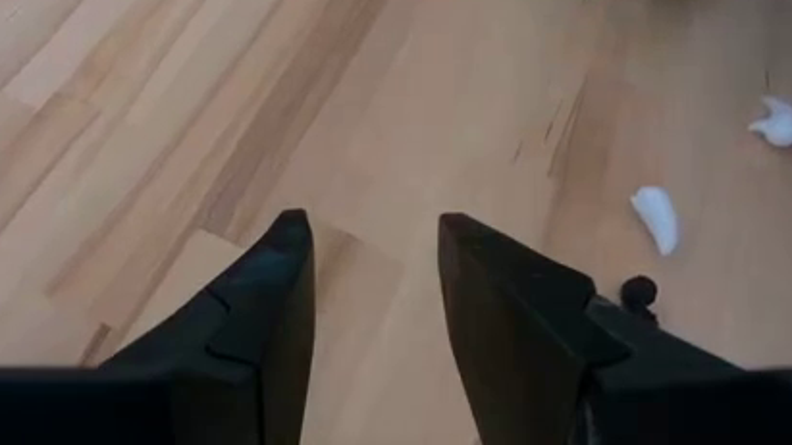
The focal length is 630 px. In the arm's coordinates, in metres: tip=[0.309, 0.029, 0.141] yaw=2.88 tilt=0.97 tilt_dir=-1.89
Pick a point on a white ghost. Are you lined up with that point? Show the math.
White ghost: at (785, 131)
Going straight down, the gripper lands at: (334, 422)
Error right in the image ≈ 0.223 m
Error up in the image ≈ 0.131 m
Image right, in the arm's axes = (cos(yaw), sin(yaw)) = (cos(2.88), sin(2.88)) = (-0.966, 0.259)
Image up, in the arm's axes = (-sin(yaw), cos(yaw)) = (-0.259, -0.966)
Move = error right · image right + error up · image up = 0.223 · (-0.966, 0.259) + 0.131 · (-0.259, -0.966) = (-0.249, -0.069) m
Target = tip + move = (0.309, 0.029) + (-0.249, -0.069) = (0.060, -0.040) m
Length of the move = √((-0.249)² + (-0.069)²) = 0.258 m
Lined up (within 0.02 m)? 0.258 ≥ 0.02, so no
